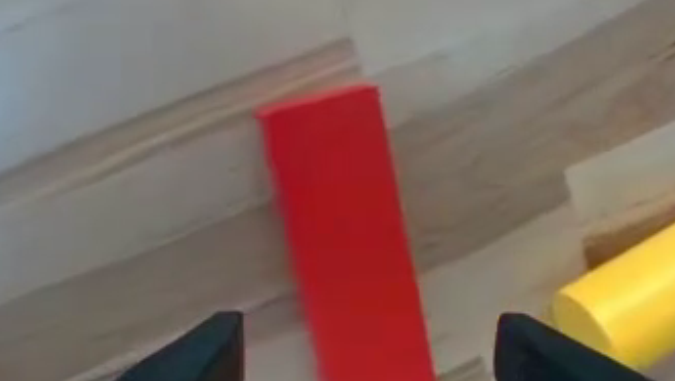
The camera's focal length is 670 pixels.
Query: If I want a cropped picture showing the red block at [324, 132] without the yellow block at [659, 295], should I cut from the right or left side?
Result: Right
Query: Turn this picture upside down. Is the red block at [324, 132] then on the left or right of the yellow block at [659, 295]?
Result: Right
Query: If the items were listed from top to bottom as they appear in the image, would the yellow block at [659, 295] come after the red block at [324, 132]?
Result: Yes
